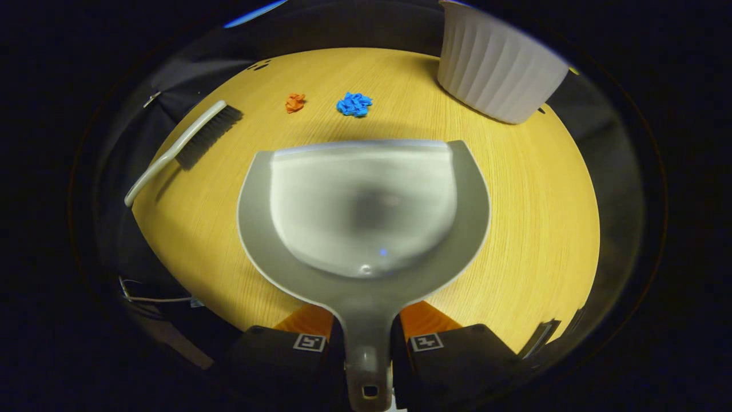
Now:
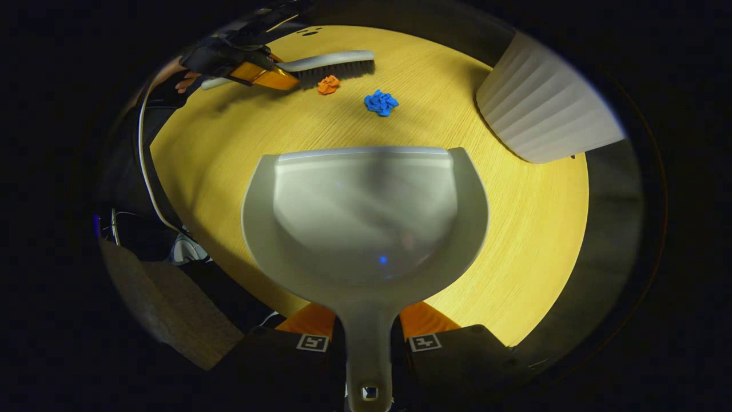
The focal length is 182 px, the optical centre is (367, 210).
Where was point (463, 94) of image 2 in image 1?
[426, 83]
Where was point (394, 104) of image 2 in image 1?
[369, 101]
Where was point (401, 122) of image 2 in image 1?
[381, 117]
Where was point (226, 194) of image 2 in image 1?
[210, 241]
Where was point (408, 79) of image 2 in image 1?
[370, 82]
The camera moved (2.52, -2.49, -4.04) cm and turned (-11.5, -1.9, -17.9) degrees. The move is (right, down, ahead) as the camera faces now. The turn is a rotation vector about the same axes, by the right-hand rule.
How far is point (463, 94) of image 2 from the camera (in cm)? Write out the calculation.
Match in image 1: (426, 83)
Lens distortion: too large to triangulate
Estimated depth ~ 22.2 cm
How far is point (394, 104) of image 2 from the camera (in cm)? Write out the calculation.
Match in image 1: (369, 101)
Lens distortion: too large to triangulate
Estimated depth ~ 19.9 cm
